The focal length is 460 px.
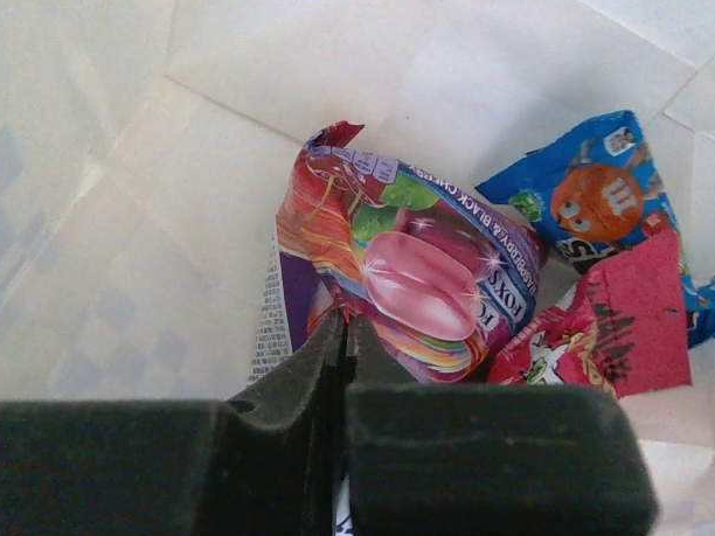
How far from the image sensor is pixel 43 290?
0.542 ft

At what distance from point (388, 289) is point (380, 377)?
0.227 ft

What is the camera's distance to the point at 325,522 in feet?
0.25

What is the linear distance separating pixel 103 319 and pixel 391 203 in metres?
0.11

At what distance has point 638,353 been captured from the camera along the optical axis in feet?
0.55

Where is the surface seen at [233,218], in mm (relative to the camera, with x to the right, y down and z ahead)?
(-50, -20, 188)

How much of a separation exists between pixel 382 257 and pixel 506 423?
12.8 cm

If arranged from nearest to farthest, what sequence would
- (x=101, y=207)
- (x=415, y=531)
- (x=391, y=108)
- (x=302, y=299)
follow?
(x=415, y=531) → (x=302, y=299) → (x=101, y=207) → (x=391, y=108)

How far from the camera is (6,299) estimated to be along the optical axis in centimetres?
16.0

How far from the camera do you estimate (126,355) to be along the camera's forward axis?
6.59 inches

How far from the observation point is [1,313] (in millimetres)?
159

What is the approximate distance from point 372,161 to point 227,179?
0.216 ft

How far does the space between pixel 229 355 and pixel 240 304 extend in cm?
2.0

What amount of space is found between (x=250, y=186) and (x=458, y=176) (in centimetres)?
10.5

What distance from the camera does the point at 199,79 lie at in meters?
0.20

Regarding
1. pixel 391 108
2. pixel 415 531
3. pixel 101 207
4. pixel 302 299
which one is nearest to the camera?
pixel 415 531

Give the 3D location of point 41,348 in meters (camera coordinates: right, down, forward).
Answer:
(-0.110, 0.028, 0.160)

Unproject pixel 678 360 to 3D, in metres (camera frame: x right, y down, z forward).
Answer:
(0.119, 0.034, 0.167)

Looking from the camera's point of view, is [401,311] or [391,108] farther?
[391,108]

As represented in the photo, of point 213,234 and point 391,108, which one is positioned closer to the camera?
point 213,234

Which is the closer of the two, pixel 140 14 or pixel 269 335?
pixel 269 335

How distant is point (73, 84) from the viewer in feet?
0.59

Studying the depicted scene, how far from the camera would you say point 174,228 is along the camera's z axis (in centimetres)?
18.1
